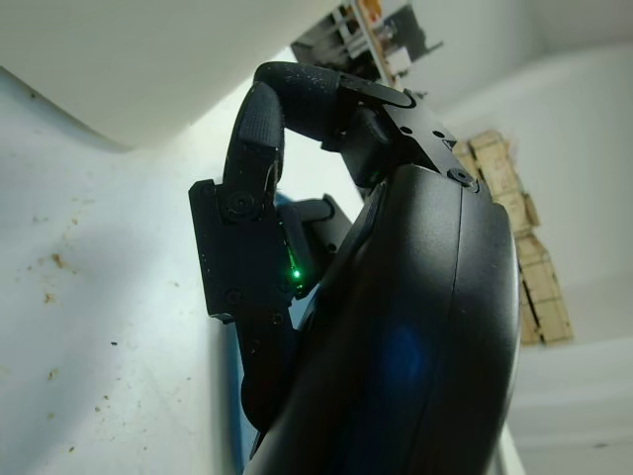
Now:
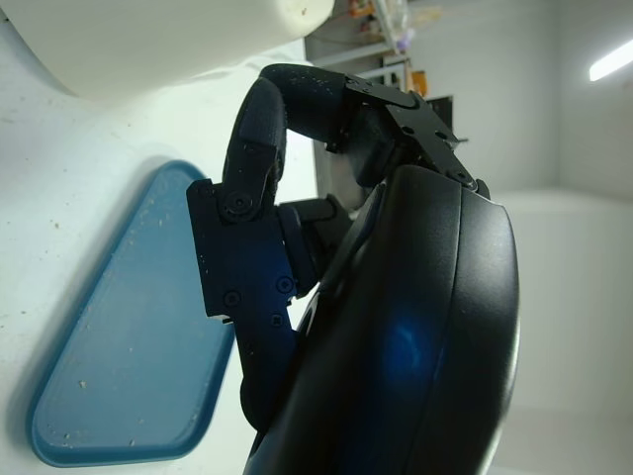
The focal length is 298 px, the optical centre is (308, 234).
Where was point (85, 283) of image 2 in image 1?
hidden
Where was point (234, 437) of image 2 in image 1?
hidden
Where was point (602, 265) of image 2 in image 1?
out of view
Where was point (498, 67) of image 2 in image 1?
out of view
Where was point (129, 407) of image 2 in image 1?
hidden
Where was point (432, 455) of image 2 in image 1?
on the gripper
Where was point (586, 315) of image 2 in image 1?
out of view
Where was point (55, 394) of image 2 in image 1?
hidden
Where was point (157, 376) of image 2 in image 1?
hidden
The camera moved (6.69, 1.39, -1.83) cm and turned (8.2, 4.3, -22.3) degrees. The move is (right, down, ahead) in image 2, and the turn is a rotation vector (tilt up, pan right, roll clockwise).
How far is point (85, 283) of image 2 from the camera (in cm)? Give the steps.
Same point in image 1: hidden, so can't triangulate
Depth by eye ≈ 20.4 cm
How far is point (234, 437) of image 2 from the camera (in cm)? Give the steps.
Same point in image 1: hidden, so can't triangulate
Depth by eye ≈ 32.7 cm
